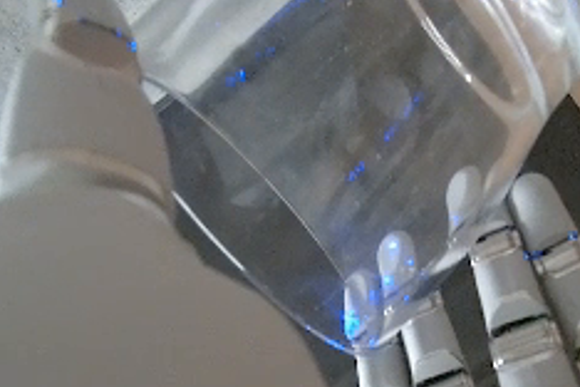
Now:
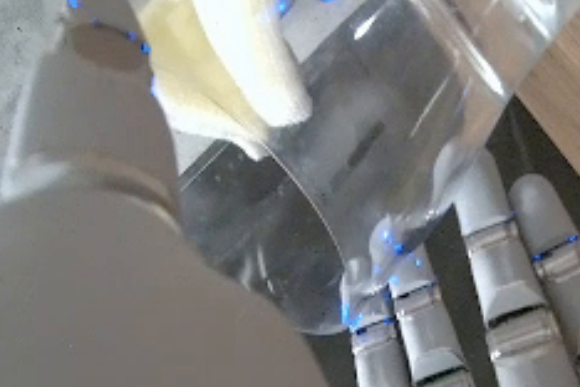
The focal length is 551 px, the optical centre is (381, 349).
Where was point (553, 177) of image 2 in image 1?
hidden
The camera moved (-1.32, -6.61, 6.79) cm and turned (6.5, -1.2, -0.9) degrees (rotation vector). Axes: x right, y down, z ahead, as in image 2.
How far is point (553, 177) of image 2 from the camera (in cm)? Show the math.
In image 1: hidden, so can't triangulate
Depth by eye ≈ 56.3 cm
